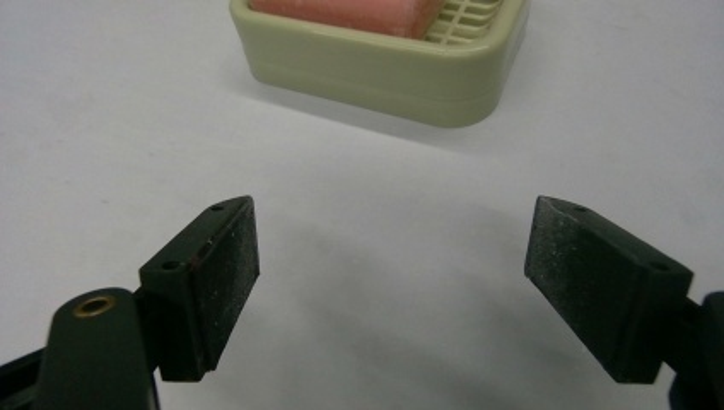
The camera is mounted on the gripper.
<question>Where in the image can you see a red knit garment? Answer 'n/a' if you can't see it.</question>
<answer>n/a</answer>
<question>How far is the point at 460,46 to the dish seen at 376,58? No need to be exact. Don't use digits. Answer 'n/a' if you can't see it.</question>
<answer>three centimetres</answer>
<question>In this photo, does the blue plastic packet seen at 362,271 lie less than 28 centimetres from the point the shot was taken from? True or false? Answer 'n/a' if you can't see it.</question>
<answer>n/a</answer>
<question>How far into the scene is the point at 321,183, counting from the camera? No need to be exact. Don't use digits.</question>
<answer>fifteen centimetres</answer>
